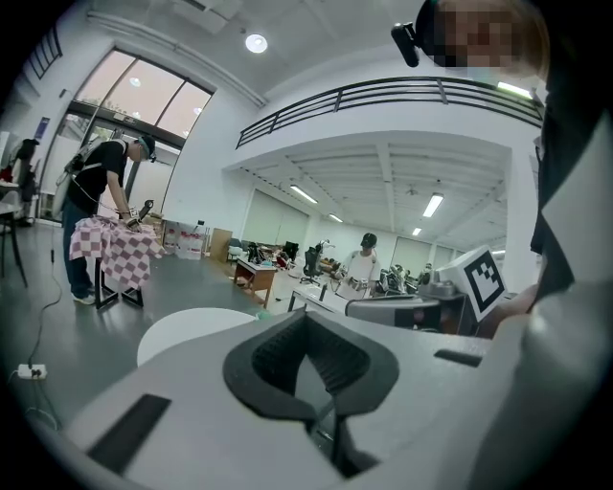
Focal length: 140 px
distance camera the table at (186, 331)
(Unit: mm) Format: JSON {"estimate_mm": 374}
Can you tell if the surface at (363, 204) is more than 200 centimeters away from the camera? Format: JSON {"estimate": true}
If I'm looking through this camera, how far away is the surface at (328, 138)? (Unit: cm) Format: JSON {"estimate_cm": 160.4}
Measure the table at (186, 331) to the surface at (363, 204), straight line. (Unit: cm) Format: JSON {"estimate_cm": 467.7}
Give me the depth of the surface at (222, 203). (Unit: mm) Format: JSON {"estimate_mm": 3750}
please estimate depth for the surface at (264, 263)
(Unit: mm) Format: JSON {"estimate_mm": 2242}
